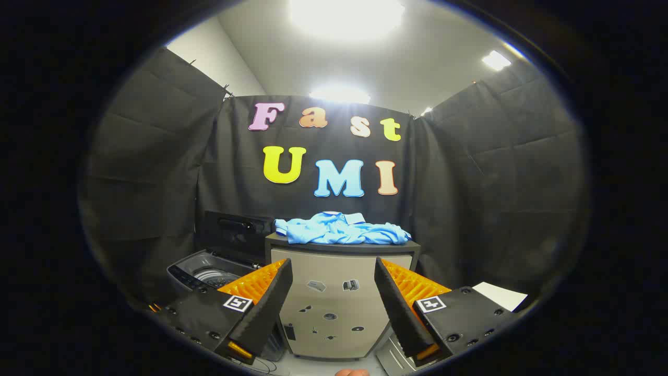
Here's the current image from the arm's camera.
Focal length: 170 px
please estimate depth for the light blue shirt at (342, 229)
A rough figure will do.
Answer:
~47 cm
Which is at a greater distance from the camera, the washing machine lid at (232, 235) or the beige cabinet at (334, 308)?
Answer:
the washing machine lid
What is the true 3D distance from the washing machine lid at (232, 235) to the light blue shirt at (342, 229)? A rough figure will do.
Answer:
~48 cm
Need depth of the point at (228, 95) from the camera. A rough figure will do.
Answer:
~108 cm
